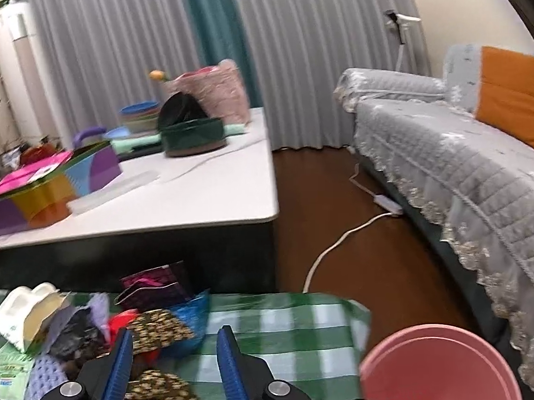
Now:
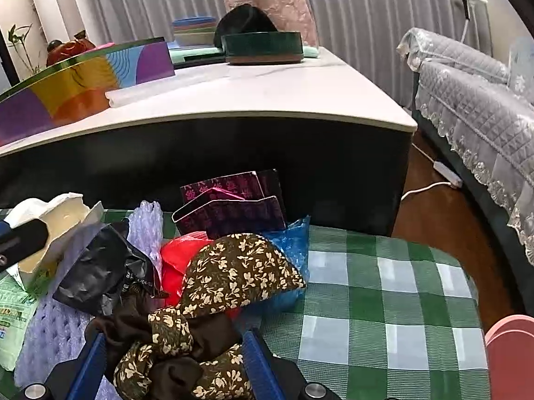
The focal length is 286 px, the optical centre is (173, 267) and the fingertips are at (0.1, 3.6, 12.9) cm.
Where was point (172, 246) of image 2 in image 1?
[115, 319]
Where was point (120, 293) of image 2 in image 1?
[83, 347]
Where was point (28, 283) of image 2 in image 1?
[27, 347]
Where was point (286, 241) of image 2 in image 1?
[186, 309]
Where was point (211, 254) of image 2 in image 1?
[133, 323]
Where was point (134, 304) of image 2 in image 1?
[91, 352]
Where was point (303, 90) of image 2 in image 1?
[211, 193]
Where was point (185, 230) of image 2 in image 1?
[124, 307]
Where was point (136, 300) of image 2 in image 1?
[92, 350]
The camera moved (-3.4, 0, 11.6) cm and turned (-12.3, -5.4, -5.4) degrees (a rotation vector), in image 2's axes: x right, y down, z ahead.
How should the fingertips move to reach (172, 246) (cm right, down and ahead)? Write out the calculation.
Same point in image 1: (115, 319)
Lens distortion: too large to triangulate
Estimated depth ~ 18.2 cm
Right of the camera = (x - centre x) * depth / focal length = (172 - 173) * 18.2 / 286 = -0.1 cm
Down from the camera = (y - centre y) * depth / focal length = (246 - 267) * 18.2 / 286 = -1.3 cm
From the fingertips = (right, down, depth) - fingertips = (-0.1, -1.3, 18.2) - (0.1, 3.6, 12.9) = (-0.2, -4.9, 5.3) cm
Between the fingers? no
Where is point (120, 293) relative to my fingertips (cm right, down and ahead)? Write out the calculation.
Same point in image 1: (83, 347)
Lens distortion: too large to triangulate
Estimated depth ~ 14.1 cm
Right of the camera = (x - centre x) * depth / focal length = (120 - 173) * 14.1 / 286 = -2.6 cm
Down from the camera = (y - centre y) * depth / focal length = (293 - 267) * 14.1 / 286 = 1.3 cm
From the fingertips = (right, down, depth) - fingertips = (-2.6, 1.3, 14.1) - (0.1, 3.6, 12.9) = (-2.7, -2.3, 1.2) cm
Between the fingers? no
